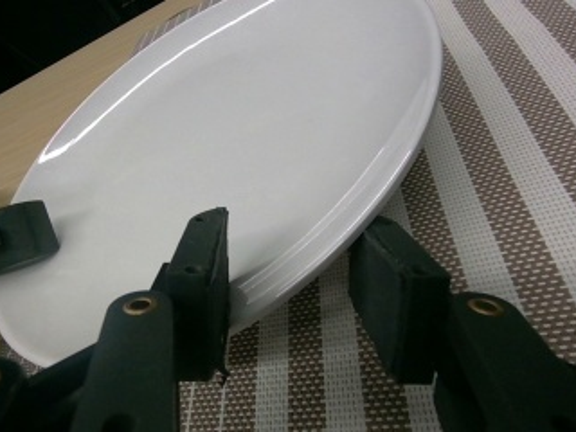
- Compute the depth of pixel (420, 238) in camera coordinates. Use inches. Digits only.
= 5.4
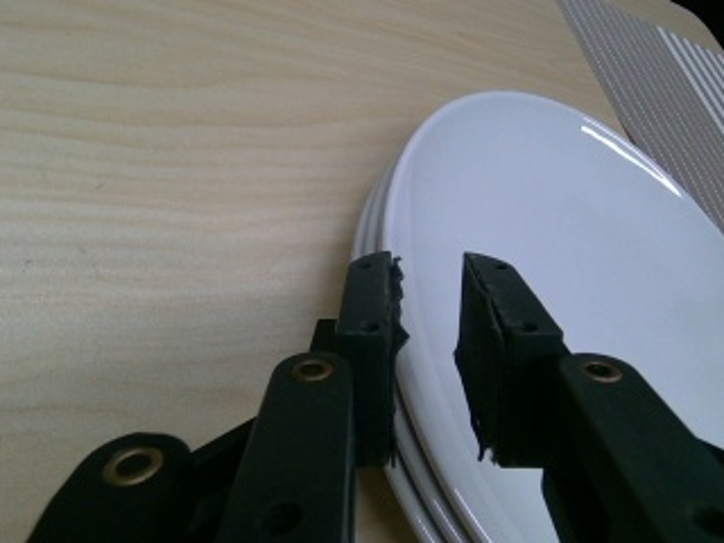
- Compute the depth of pixel (582, 121) in camera coordinates. Use inches. Digits only.
= 8.4
